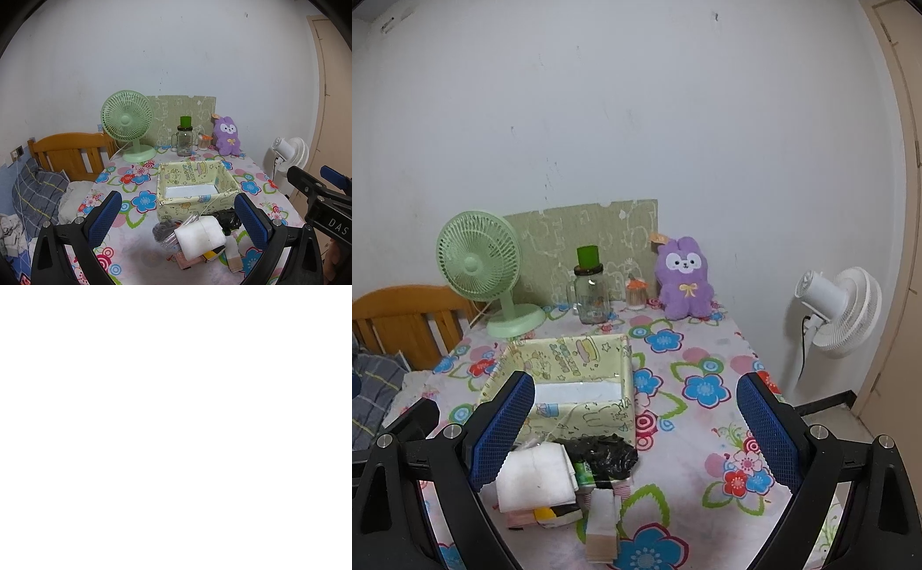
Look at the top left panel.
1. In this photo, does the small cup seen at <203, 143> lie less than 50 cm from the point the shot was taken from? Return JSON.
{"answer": false}
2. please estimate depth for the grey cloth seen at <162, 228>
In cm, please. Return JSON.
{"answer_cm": 24.9}
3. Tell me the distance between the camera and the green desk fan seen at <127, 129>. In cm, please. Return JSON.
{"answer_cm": 49.3}
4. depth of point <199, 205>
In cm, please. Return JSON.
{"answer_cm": 28.9}
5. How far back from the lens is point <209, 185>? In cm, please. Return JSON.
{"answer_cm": 43.7}
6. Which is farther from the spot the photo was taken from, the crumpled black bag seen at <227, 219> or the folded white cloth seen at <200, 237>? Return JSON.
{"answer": "crumpled black bag"}
